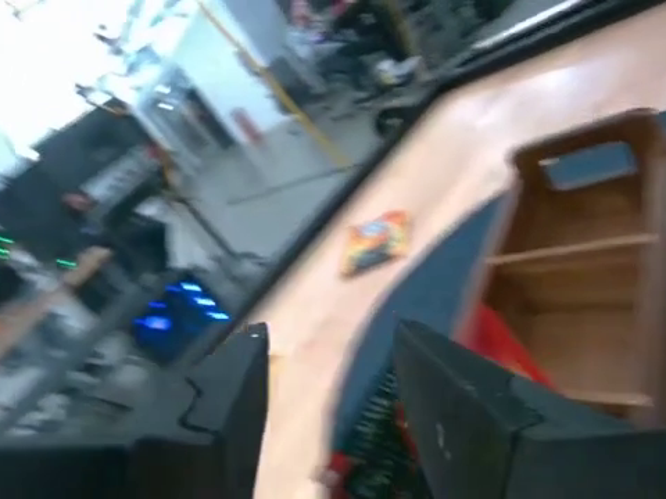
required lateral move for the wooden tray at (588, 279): Right.
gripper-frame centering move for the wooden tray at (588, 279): Right: 5.1 inches, down: 1.0 inches.
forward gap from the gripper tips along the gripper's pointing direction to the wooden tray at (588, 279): 3.6 inches.
